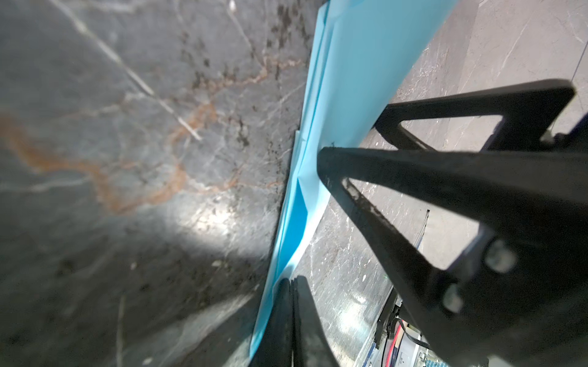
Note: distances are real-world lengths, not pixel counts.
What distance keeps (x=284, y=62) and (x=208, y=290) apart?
0.073 m

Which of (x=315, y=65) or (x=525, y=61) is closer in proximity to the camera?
(x=315, y=65)

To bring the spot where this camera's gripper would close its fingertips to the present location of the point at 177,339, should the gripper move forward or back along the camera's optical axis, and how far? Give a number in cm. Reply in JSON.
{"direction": "back", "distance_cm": 3.4}

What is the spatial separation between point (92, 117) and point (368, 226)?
84mm

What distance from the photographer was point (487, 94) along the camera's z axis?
99 mm

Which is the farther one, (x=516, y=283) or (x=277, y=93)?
(x=277, y=93)

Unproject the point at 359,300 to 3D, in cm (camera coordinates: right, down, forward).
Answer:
(6.8, 12.4, 21.5)

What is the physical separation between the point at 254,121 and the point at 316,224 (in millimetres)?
63

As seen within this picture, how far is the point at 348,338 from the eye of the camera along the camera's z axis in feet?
0.715

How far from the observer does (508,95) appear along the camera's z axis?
94mm

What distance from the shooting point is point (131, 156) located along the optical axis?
0.138 ft

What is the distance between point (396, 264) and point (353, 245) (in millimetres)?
92

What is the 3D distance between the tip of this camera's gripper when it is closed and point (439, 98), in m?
0.121

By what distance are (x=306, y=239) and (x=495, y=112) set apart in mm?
109

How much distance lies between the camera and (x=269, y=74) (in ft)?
0.209

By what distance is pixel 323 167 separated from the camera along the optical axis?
0.090 metres

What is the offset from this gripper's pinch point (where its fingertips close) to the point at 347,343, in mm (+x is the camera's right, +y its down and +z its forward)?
(58, 120, 126)

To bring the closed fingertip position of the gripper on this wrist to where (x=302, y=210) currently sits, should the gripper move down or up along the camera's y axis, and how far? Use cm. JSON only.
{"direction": "up", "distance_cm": 3.6}

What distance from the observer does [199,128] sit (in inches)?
2.02

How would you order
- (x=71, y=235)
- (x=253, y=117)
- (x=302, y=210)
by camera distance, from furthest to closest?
(x=302, y=210)
(x=253, y=117)
(x=71, y=235)

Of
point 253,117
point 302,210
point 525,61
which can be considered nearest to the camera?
point 253,117

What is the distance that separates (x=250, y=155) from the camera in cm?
6.5

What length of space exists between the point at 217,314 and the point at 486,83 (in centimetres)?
67.9

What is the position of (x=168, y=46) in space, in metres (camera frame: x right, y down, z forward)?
(-0.026, -0.025, 0.043)

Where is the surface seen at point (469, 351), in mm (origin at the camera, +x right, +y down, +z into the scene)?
(49, 47, 58)

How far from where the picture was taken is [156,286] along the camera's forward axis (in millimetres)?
52

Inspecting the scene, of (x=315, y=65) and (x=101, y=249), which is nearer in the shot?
(x=101, y=249)
